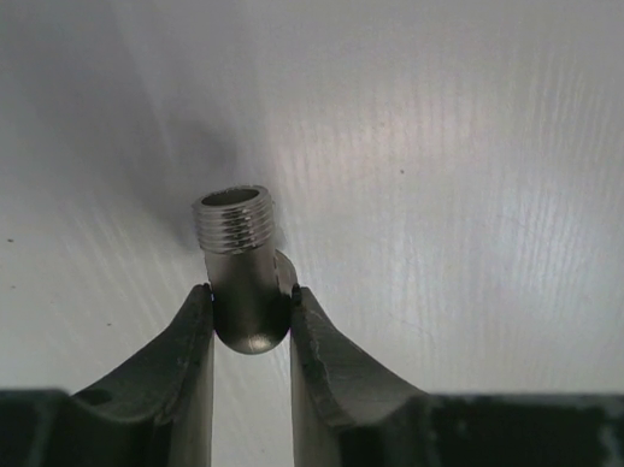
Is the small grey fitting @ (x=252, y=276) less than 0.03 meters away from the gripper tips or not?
Yep.
